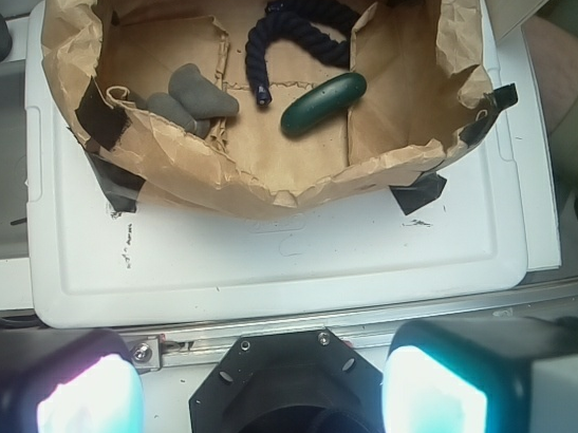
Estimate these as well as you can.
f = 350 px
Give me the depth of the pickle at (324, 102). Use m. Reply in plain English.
Measured from the camera, the pickle at (324, 102) is 0.26 m away.
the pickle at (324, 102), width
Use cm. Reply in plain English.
The real width of the pickle at (324, 102) is roughly 3 cm.
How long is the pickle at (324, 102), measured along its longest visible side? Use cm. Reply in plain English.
Measured along its longest side, the pickle at (324, 102) is about 7 cm.
